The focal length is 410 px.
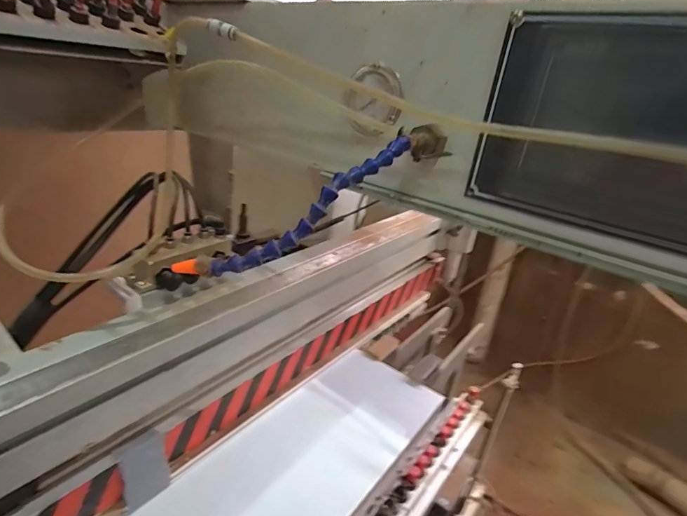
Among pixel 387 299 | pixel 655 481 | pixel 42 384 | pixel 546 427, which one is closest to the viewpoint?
pixel 42 384

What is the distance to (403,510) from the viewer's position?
0.706m

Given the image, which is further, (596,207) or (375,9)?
(375,9)

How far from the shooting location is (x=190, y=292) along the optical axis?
48.9 cm

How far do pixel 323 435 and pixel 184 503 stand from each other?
19.4cm

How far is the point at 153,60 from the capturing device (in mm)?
510

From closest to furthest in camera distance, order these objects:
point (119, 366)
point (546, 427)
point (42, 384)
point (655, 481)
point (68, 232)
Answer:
point (42, 384), point (119, 366), point (68, 232), point (655, 481), point (546, 427)

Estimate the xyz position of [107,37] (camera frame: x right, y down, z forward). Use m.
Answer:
(-0.275, -0.257, 0.447)

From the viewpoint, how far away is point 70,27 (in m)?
0.419

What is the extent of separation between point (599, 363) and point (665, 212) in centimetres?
201.5

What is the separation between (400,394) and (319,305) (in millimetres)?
215

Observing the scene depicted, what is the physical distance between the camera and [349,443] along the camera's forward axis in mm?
585

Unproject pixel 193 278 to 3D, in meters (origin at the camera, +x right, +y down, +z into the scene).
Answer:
(-0.177, 0.024, 0.469)

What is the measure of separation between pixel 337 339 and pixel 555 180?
47.6 cm

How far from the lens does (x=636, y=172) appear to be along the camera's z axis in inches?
13.49

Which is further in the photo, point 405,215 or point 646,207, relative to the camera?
point 405,215

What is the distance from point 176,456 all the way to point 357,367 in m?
0.338

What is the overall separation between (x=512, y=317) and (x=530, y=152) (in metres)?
2.183

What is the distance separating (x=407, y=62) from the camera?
431mm

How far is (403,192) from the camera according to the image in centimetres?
46.4

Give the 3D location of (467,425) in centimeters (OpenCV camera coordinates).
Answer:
(26.2, 35.6, 90.1)

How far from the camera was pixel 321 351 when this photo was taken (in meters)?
0.712

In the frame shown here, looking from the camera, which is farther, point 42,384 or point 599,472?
point 599,472
